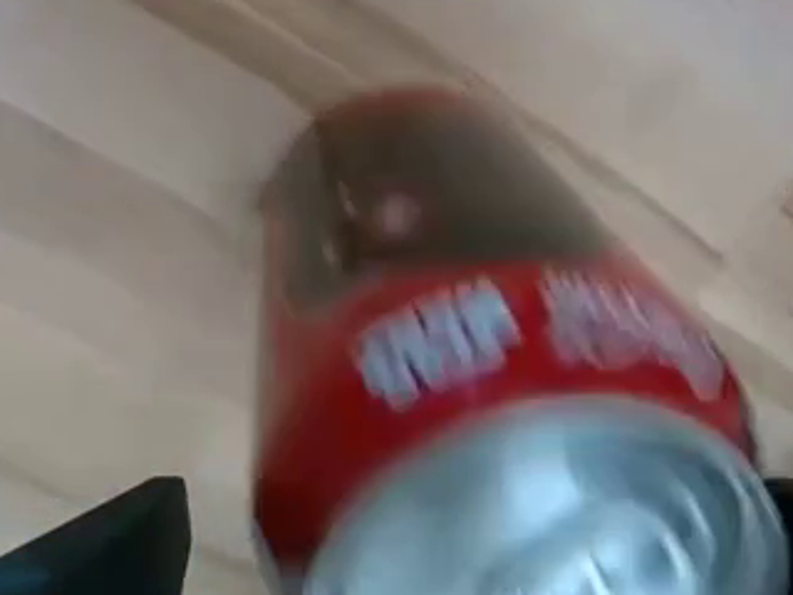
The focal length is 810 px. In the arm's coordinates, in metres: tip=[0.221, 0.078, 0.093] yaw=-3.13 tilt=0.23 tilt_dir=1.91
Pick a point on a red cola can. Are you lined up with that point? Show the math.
Red cola can: at (516, 521)
Spot straight below the gripper: (493, 519)
Offset right in the picture ~ -0.002 m
Offset up in the picture ~ 0.017 m
Picture right, in the arm's axes = (cos(yaw), sin(yaw)) = (cos(-3.13), sin(-3.13)) = (-1.000, -0.012)
Picture up, in the arm's axes = (-sin(yaw), cos(yaw)) = (0.012, -1.000)
Move = offset right * picture right + offset up * picture up = -0.002 * (-1.000, -0.012) + 0.017 * (0.012, -1.000) = (0.002, -0.017) m
Goal = tip + move = (0.221, 0.078) + (0.002, -0.017) = (0.223, 0.061) m
Distance to move = sqrt(0.002**2 + (-0.017)**2) = 0.017 m
Lined up (within 0.02 m)? 0.017 < 0.02, so yes
